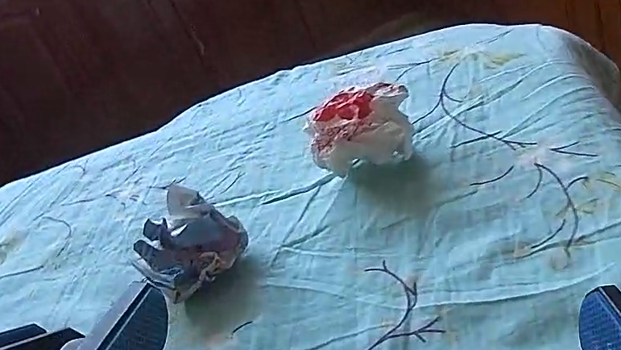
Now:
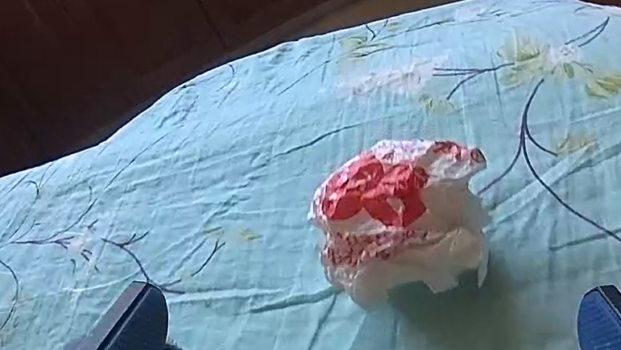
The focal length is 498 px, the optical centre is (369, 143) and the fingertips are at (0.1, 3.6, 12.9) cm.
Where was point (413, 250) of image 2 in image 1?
[363, 132]
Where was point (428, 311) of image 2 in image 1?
[375, 183]
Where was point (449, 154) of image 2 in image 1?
[387, 88]
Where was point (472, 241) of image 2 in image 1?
[398, 127]
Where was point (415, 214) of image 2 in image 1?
[365, 114]
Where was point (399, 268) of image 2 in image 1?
[355, 145]
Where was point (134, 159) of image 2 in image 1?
[170, 138]
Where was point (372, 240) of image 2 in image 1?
[341, 129]
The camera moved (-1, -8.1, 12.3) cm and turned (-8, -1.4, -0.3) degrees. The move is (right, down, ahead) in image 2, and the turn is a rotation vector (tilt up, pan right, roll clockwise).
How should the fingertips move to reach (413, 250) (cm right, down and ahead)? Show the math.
In image 1: (363, 132)
Lens distortion: small
Corrected for the turn = (363, 132) rotated by (8, 1.4, 0.3) degrees = (375, 62)
Disparity in y = 62 - 250 = -188 px
Pixels from centre = 62 - 143 = -81 px
Depth = (focal length * move down - pixels from centre * move ahead) / disparity = (498 * (-8.1) - (-81) * 12.3) / (-188) = (-4033.8 - (-996.3)) / (-188) = -3037.5 / (-188) = 16.2 cm
Right of the camera = (x - centre x) * depth / focal length = (413 - 369) * 16.2 / 498 = 1.4 cm
Down from the camera = (y - centre y) * depth / focal length = (250 - 143) * 16.2 / 498 = 3.5 cm
From the fingertips = (right, down, depth) - fingertips = (1.4, 3.5, 16.2) - (0.1, 3.6, 12.9) = (1.3, -0.1, 3.3) cm
Between the fingers? no
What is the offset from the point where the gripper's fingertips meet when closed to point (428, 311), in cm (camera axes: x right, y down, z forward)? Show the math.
In image 1: (375, 183)
Lens distortion: small
Corrected for the turn = (375, 183) rotated by (8, 1.4, 0.3) degrees = (387, 113)
Disparity in y = 113 - 311 = -198 px
Pixels from centre = 113 - 143 = -30 px
Depth = (focal length * move down - pixels from centre * move ahead) / disparity = (498 * (-8.1) - (-30) * 12.3) / (-198) = (-4033.8 - (-369)) / (-198) = -3664.8 / (-198) = 18.5 cm
Right of the camera: about 2.3 cm
Down from the camera: about 6.5 cm
From the fingertips = (right, down, depth) - fingertips = (2.3, 6.5, 18.5) - (0.1, 3.6, 12.9) = (2.2, 2.9, 5.6) cm
Between the fingers? no
